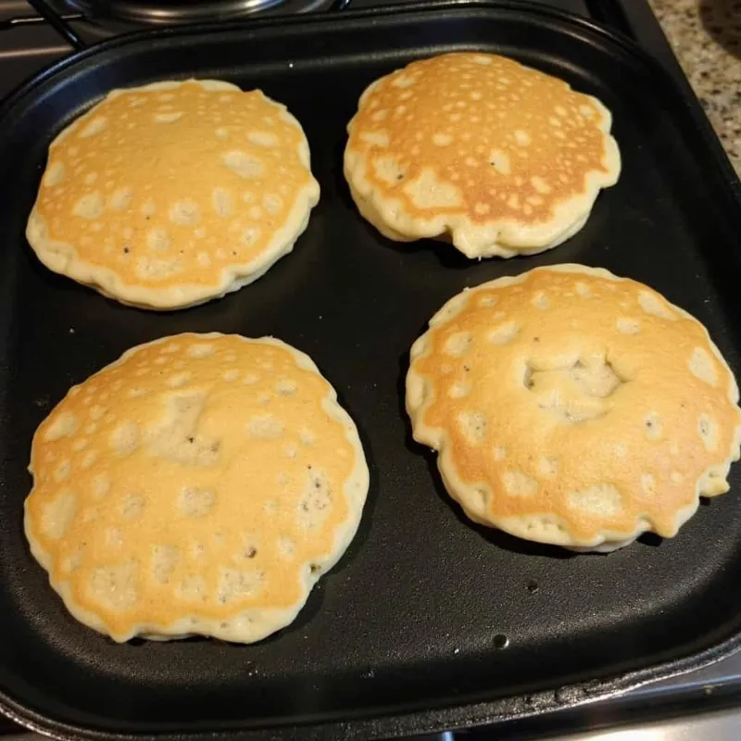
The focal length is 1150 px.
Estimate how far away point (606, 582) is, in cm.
38.3
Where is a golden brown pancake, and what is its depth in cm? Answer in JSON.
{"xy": [174, 194], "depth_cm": 42.5}
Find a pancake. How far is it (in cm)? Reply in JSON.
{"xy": [194, 489], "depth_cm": 37.5}
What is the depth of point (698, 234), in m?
0.440
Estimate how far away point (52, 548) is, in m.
0.378
